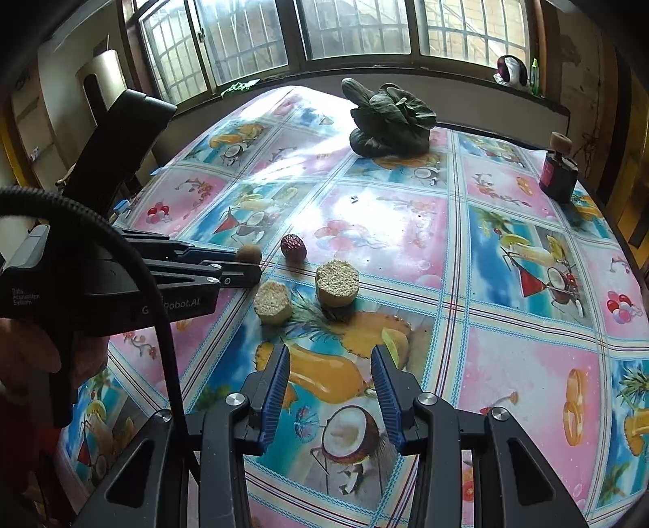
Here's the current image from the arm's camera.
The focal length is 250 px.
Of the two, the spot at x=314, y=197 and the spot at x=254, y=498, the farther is the spot at x=314, y=197.
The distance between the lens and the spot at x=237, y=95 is 40.9 inches.
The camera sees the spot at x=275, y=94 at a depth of 16.3 inches.
